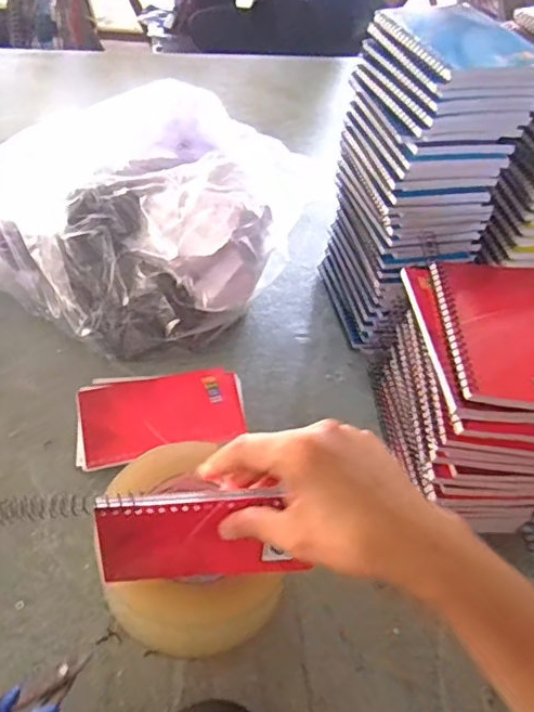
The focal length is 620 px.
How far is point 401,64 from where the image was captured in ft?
1.534

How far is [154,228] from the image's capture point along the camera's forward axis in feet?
1.879

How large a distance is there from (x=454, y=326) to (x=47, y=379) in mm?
355

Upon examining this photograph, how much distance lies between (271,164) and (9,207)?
278 millimetres

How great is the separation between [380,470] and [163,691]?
0.708ft

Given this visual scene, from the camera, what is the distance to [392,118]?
48.6cm

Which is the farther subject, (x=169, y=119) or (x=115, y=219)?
(x=169, y=119)

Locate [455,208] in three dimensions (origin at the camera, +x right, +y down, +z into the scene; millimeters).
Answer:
(157, -124, 519)

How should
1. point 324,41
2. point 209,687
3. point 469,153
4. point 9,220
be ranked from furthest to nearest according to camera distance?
point 324,41 → point 9,220 → point 469,153 → point 209,687

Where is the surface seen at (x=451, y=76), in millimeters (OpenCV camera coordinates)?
(125, -192, 417)

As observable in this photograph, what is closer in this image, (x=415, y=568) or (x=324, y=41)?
(x=415, y=568)

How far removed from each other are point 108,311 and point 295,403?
0.636 feet

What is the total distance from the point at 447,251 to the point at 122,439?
0.322 metres

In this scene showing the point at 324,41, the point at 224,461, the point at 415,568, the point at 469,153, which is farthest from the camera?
the point at 324,41

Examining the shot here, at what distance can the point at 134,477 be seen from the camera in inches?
17.46

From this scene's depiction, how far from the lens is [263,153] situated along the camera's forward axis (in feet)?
2.123

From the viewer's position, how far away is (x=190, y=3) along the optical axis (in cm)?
215.8

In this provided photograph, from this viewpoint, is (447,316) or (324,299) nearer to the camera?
(447,316)

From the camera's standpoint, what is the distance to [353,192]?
0.579 m

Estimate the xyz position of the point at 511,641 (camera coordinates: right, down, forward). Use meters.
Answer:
(0.112, 0.131, 0.307)

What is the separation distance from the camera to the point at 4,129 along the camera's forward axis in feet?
2.927

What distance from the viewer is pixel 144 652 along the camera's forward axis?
0.413 meters

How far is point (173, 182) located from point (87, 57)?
0.738 meters
